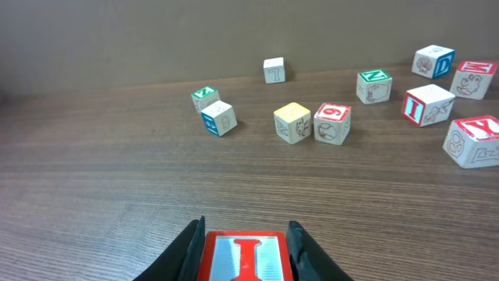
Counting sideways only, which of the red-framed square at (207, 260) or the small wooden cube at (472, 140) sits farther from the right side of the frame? The red-framed square.
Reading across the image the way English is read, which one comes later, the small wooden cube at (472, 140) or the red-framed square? The small wooden cube.
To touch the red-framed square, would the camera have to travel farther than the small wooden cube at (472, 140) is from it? No.
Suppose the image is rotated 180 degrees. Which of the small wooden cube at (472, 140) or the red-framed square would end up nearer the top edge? The red-framed square.
